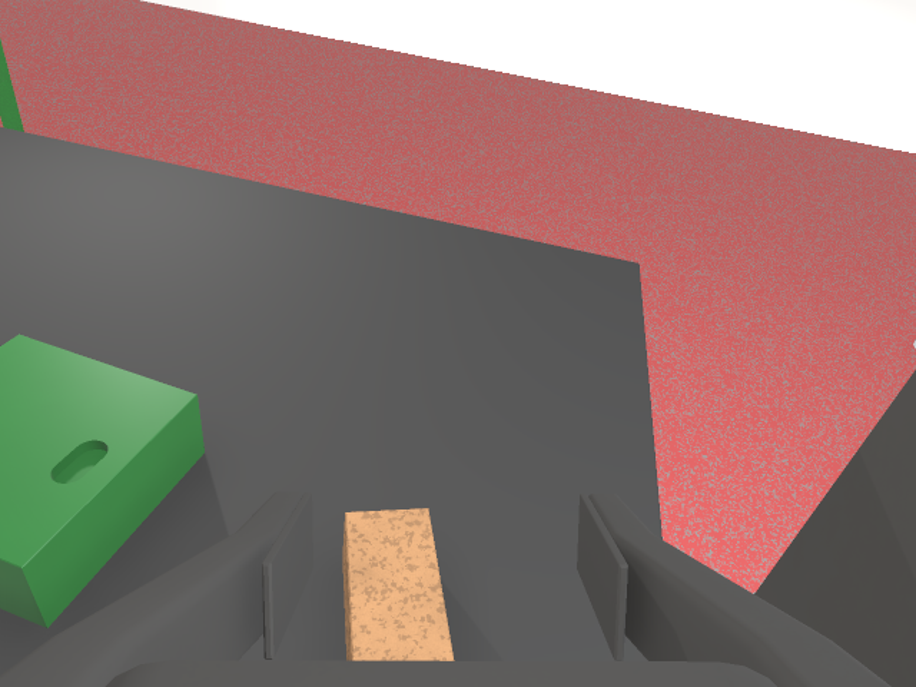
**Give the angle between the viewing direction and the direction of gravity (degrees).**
53°

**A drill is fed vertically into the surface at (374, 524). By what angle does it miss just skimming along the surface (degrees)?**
90°

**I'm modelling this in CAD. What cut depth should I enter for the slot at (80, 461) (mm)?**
7 millimetres

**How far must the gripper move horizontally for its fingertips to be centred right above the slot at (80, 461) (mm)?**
241 millimetres

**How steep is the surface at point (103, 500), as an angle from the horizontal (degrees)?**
89°

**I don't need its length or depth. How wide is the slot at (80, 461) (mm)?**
18 millimetres

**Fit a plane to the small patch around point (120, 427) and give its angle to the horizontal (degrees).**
0°

